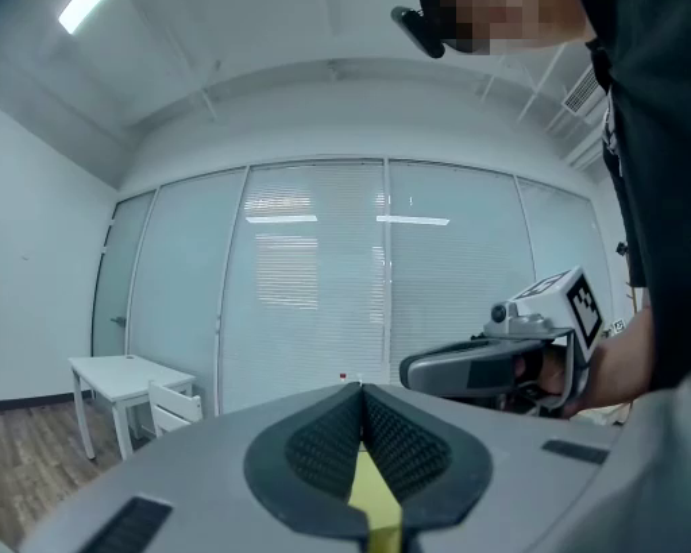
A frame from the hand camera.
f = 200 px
<question>Tell me the distance from the viewpoint to the spot at [352, 362]. [meters]</question>
<answer>Depth: 1.22 m.</answer>
<question>In this picture, how far from the camera is the spot at [285, 317] (meters)?</question>
<answer>Maybe 1.31 m.</answer>
<question>The spot at [355, 260] — depth (meters)?</question>
<answer>That's 1.33 m.</answer>
<question>Need depth of the spot at [184, 240] from the camera. [meters]</question>
<answer>Roughly 1.49 m from the viewpoint.</answer>
<question>Along the viewing direction, how far away is the spot at [524, 149] (meters)?</question>
<answer>That's 1.41 m.</answer>
<question>How much distance separates the camera from the spot at [491, 213] (meters)?</question>
<answer>Looks like 1.31 m.</answer>
<question>distance camera the spot at [332, 333]
[meters]</question>
<answer>About 1.26 m from the camera.</answer>
